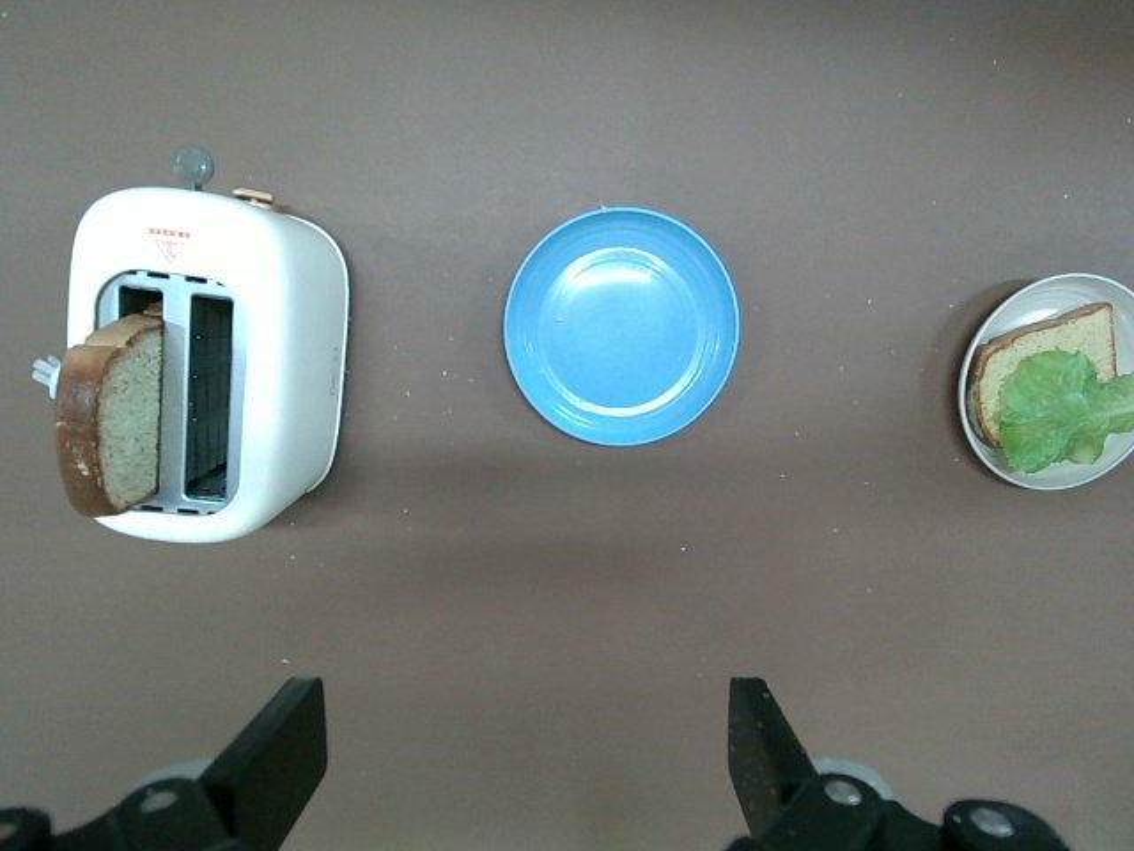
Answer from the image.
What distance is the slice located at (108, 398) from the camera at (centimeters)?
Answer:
Somewhere near 36.2 centimeters.
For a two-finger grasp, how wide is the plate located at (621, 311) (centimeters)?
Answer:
It measures about 19.6 centimeters.
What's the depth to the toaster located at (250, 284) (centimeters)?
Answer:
Somewhere near 41.6 centimeters.
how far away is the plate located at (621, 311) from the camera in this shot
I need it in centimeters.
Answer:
58.9 centimeters from the camera.
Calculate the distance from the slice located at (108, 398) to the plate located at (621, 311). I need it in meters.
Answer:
Estimated: 0.377 meters.
